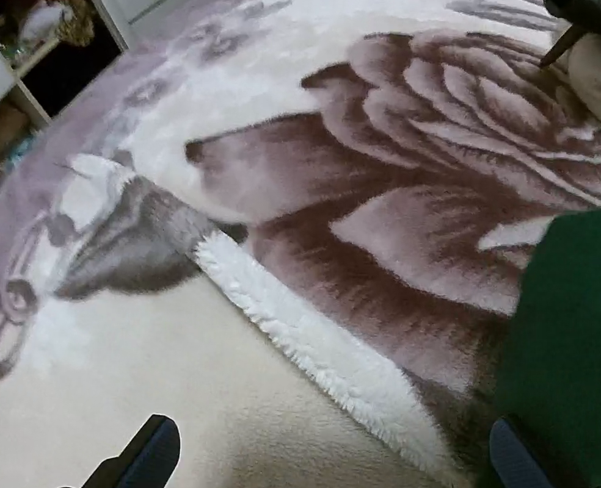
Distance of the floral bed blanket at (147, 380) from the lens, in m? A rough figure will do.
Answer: 0.20 m.
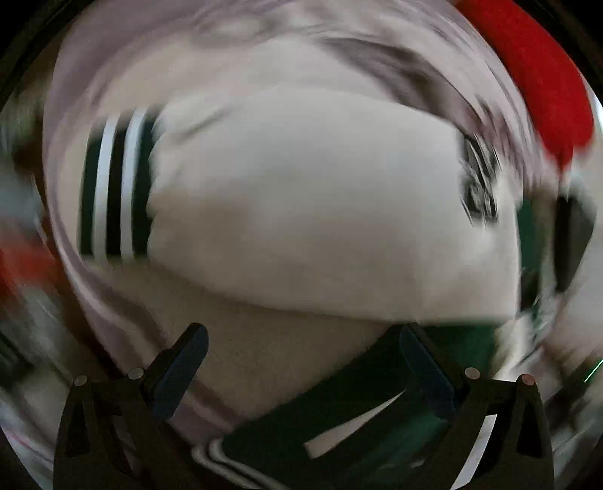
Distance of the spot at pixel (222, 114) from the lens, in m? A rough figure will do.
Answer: 0.15 m.
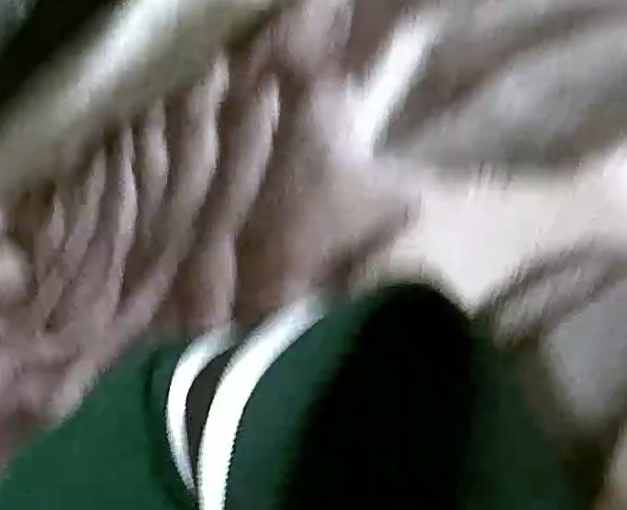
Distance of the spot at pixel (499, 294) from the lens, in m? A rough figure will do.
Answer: 0.22 m.
